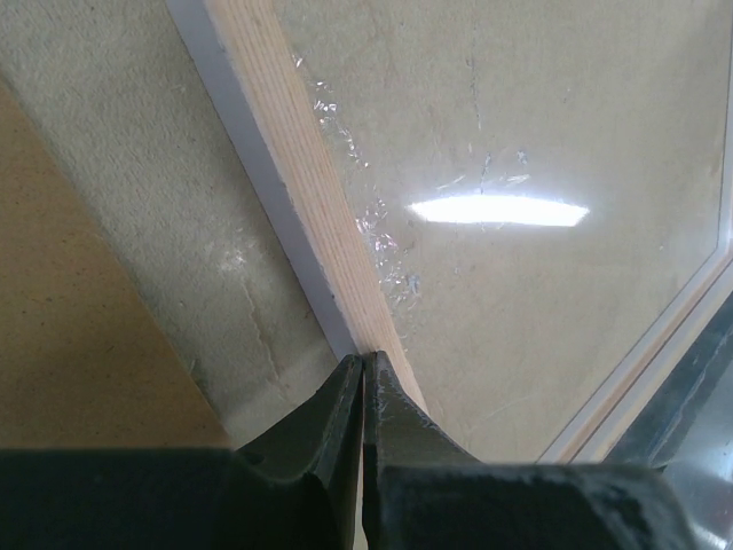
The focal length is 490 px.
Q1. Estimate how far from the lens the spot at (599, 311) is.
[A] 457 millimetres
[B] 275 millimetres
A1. B

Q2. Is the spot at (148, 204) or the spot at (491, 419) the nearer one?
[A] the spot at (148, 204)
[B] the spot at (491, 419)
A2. A

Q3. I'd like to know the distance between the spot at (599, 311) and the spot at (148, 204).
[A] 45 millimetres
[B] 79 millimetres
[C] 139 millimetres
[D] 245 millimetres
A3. D

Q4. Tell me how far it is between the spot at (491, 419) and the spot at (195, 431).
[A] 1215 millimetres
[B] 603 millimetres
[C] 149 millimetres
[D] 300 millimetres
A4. C

